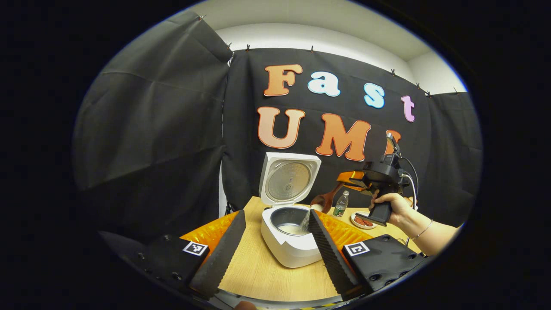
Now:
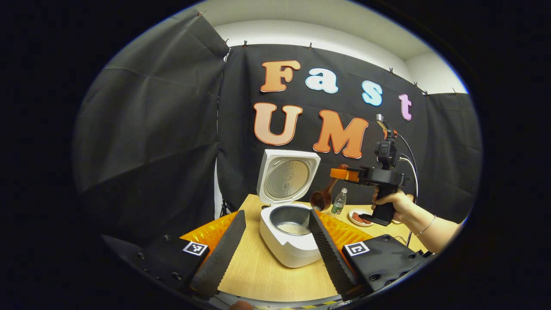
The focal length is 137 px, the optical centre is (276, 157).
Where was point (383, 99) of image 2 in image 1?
[386, 101]
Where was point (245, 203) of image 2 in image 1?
[248, 205]
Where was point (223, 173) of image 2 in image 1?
[227, 175]
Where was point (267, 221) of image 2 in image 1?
[268, 222]
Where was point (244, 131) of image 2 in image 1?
[248, 135]
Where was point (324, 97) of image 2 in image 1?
[327, 101]
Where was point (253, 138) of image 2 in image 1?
[257, 142]
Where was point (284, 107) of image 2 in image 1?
[287, 111]
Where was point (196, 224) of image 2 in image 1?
[198, 225]
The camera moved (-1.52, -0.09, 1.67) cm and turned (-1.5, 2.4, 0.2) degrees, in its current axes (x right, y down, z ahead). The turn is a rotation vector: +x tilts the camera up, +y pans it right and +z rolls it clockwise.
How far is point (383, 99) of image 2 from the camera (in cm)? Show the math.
In image 1: (386, 101)
Lens distortion: too large to triangulate
Depth by eye: about 70.0 cm
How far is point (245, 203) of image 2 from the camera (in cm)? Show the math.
In image 1: (248, 205)
Lens distortion: too large to triangulate
Depth by eye: about 77.4 cm
